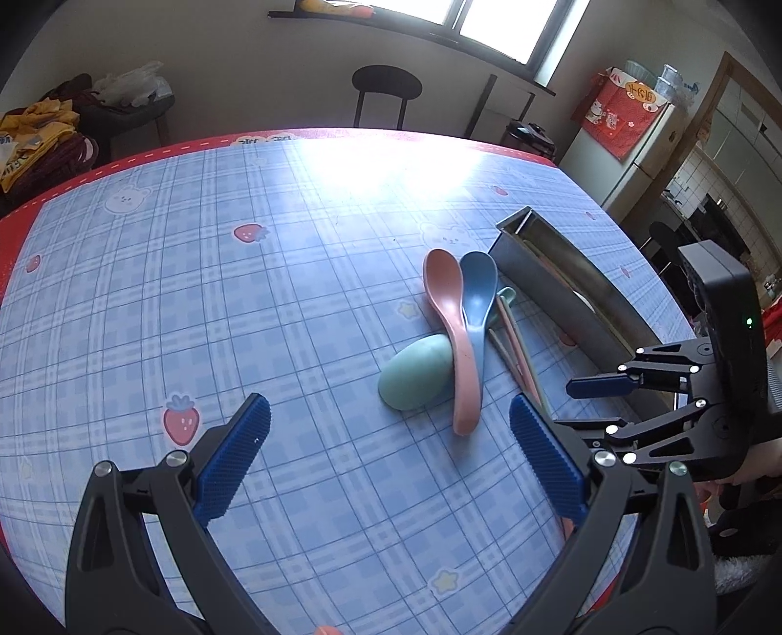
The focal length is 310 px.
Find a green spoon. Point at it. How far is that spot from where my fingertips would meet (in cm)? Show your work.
Where the fingertips would meet: pixel (392, 393), depth ~ 13.1 cm
Green spoon: pixel (416, 374), depth ~ 17.7 cm
Forward = object depth - fingertip depth = 17.7 - 13.1 = 4.6 cm
Right of the fingertips ~ 1.4 cm
Down from the fingertips ~ 0.1 cm
Total distance = sqrt(forward**2 + right**2 + down**2) = sqrt(4.6**2 + 1.4**2 + 0.1**2) = 4.8 cm
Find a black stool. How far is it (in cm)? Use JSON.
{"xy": [387, 80], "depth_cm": 79.2}
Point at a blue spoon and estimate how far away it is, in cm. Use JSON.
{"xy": [477, 313], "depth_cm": 22.1}
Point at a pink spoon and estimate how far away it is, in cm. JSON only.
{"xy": [452, 337], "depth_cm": 19.3}
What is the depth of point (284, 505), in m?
0.126
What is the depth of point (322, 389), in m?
0.172
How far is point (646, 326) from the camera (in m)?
0.258
